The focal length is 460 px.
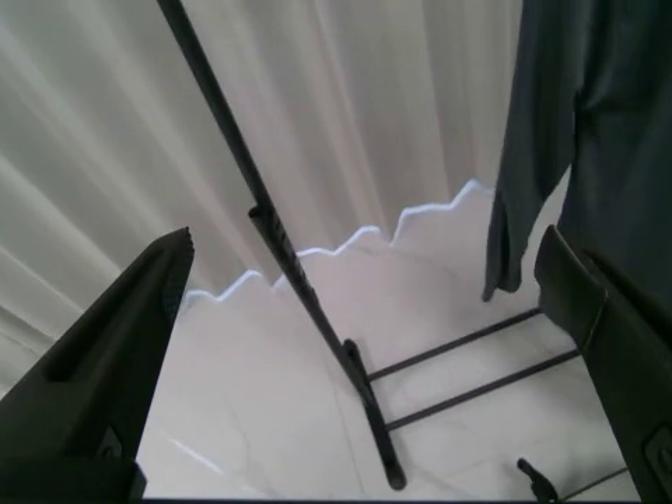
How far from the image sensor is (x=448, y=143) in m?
1.363

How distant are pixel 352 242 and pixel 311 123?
465 millimetres

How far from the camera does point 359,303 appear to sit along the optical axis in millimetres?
1382

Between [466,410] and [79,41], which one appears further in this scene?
[466,410]

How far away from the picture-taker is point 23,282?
125.5 centimetres

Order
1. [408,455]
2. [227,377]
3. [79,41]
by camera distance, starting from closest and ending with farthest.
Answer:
[79,41] < [408,455] < [227,377]

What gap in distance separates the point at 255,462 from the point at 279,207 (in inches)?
28.25

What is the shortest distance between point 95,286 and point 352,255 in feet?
2.619

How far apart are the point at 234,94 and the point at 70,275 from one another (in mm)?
711

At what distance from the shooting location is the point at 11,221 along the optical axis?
1.121 meters

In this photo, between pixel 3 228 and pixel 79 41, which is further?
pixel 3 228

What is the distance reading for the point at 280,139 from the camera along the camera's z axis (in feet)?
4.014

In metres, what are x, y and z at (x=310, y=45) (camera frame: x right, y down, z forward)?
(-0.061, -0.488, 1.068)

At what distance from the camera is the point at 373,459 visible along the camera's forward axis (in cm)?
108.6

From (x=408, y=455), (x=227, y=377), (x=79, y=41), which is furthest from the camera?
(x=227, y=377)

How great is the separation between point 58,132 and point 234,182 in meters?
0.439

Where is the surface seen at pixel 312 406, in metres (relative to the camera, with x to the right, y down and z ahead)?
(-0.062, 0.415, 1.210)

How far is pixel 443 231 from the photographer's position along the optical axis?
57.96 inches

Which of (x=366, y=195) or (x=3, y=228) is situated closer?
(x=3, y=228)

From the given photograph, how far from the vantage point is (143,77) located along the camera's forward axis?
1.012 m

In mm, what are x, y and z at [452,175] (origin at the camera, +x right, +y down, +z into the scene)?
(375, -245, 1462)

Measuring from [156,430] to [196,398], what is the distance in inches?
5.45

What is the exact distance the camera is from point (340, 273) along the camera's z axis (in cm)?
147.4
